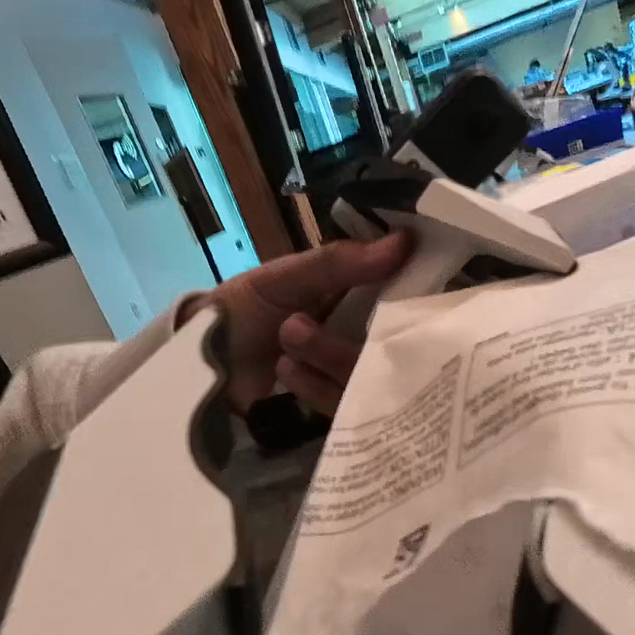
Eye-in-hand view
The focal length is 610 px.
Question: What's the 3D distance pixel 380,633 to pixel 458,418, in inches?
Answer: 2

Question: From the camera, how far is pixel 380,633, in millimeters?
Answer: 121

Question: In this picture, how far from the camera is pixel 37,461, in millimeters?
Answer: 92

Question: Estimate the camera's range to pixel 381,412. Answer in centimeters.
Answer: 16

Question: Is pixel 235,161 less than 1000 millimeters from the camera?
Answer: No.

